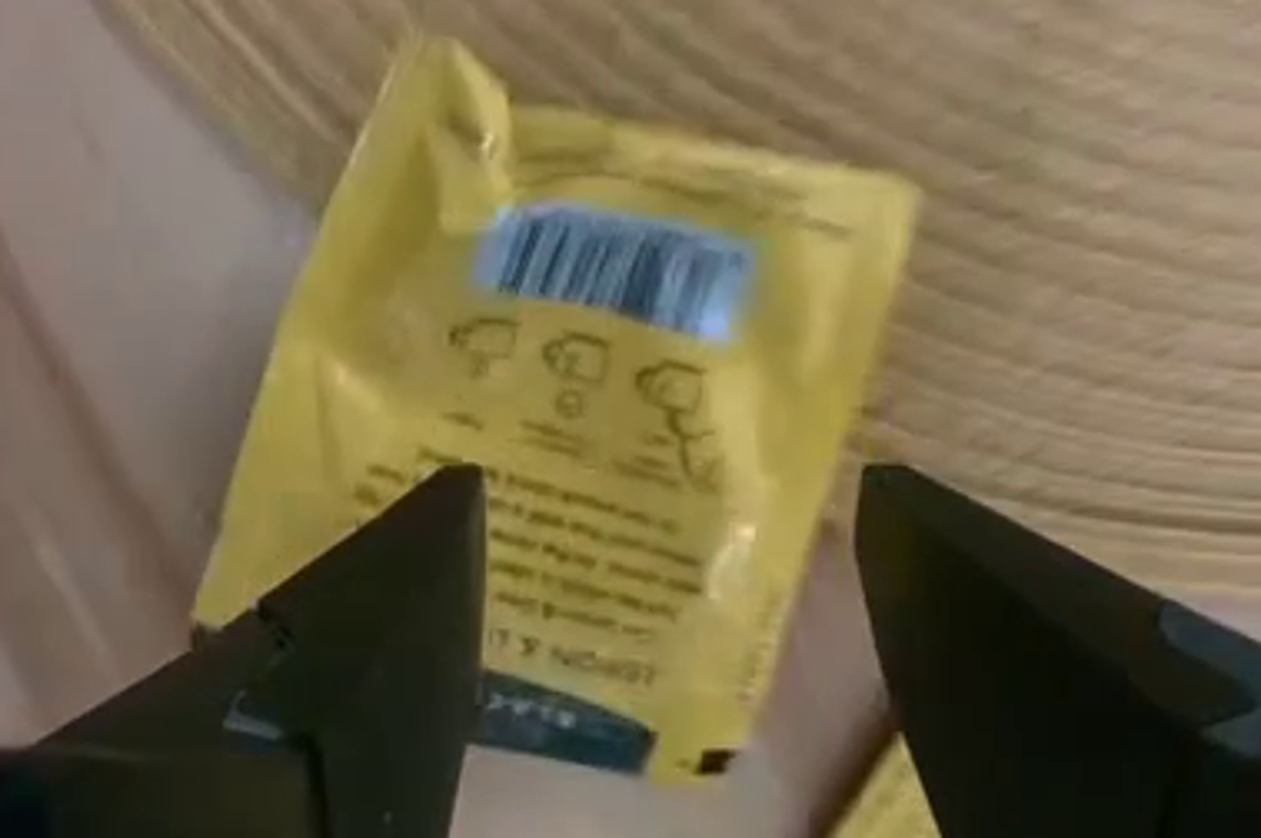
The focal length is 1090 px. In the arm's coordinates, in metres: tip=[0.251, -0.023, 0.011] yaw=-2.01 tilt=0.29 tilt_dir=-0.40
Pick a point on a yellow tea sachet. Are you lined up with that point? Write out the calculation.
Yellow tea sachet: pixel (580, 414)
Where the gripper would land: (685, 499)
Gap right in the picture ≈ -0.012 m
Gap up in the picture ≈ 0.009 m
Picture right, in the arm's axes = (cos(yaw), sin(yaw)) = (cos(-2.01), sin(-2.01)) = (-0.425, -0.905)
Picture up, in the arm's axes = (-sin(yaw), cos(yaw)) = (0.905, -0.425)
Move = gap right × picture right + gap up × picture up = -0.012 × (-0.425, -0.905) + 0.009 × (0.905, -0.425) = (0.013, 0.007) m
New position = tip + move = (0.251, -0.023) + (0.013, 0.007) = (0.264, -0.016) m
Length of the move = √(0.013² + 0.007²) = 0.015 m
Lined up (within 0.02 m)? 0.015 < 0.02, so yes
